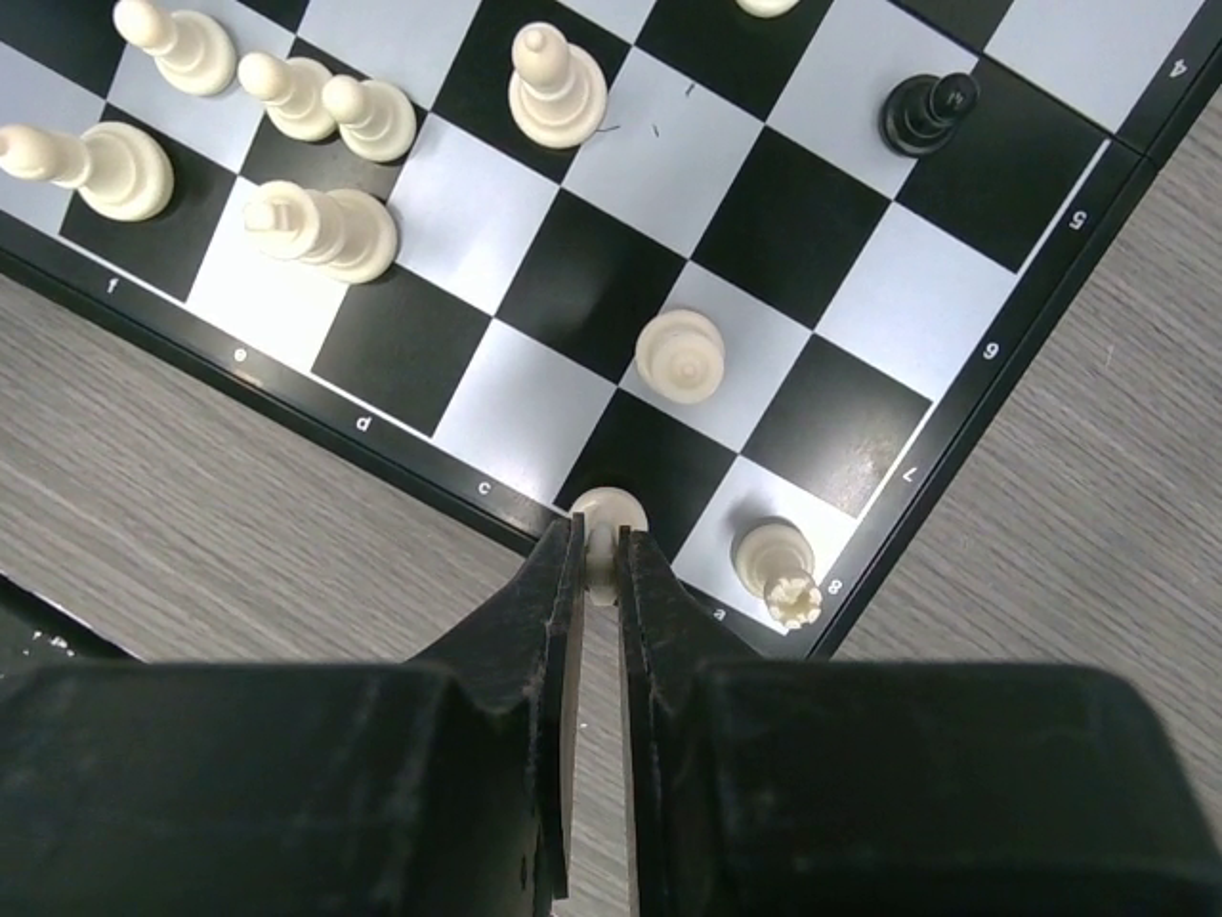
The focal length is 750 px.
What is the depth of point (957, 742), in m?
0.032
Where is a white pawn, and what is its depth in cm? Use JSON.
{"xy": [193, 52], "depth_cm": 14.6}
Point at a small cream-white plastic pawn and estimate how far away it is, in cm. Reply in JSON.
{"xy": [117, 167], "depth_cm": 15.0}
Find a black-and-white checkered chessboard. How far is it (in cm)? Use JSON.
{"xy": [875, 285], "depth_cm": 16.0}
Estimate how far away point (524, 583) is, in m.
0.112
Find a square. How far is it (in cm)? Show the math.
Location: (659, 167)
Opposite edges: (622, 220), (699, 86)
Size in the image = √((699 - 622)² + (220 - 86)²) = 155 px
Physical size ≈ 3.1 cm
Depth = focal length × physical size / size in the image = 750 × 3.1 / 155 = 15.0 cm
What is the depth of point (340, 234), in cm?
13.7
